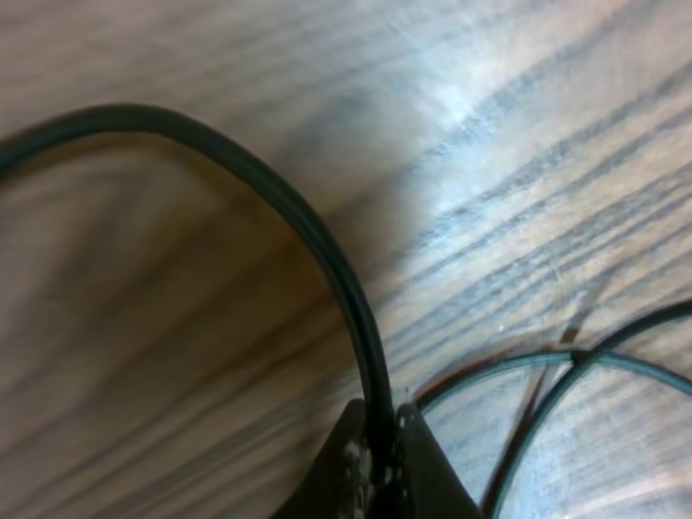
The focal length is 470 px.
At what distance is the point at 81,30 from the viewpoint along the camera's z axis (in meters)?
0.103

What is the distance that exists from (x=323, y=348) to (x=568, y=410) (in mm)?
65

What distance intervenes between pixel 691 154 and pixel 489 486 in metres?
0.097

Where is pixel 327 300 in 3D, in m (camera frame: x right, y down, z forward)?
(-0.004, 0.010, 0.111)

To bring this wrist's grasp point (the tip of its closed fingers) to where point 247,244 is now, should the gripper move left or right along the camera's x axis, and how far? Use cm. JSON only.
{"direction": "left", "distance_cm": 3.0}

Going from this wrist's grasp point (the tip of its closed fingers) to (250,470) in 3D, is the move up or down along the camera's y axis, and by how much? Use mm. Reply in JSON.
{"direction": "down", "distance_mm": 18}

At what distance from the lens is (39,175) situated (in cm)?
10.8

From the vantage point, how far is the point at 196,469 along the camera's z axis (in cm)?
11.8

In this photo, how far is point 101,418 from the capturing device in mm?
116

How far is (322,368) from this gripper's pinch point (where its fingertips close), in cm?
2.5

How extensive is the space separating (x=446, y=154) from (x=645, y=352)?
72 millimetres

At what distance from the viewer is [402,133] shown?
10.5 centimetres

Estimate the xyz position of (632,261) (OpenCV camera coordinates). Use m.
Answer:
(0.070, 0.001, 0.108)

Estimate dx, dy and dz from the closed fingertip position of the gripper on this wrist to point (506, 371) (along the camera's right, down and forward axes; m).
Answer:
(0.032, -0.006, 0.018)

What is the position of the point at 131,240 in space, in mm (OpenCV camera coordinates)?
(-48, -4, 109)

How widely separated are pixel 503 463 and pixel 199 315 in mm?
84

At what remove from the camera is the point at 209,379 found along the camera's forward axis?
114mm

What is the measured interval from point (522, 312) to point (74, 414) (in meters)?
0.110

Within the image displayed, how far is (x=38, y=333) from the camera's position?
0.372ft

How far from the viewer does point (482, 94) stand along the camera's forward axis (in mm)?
103

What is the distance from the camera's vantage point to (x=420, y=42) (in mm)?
102

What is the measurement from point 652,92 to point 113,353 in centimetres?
13.9
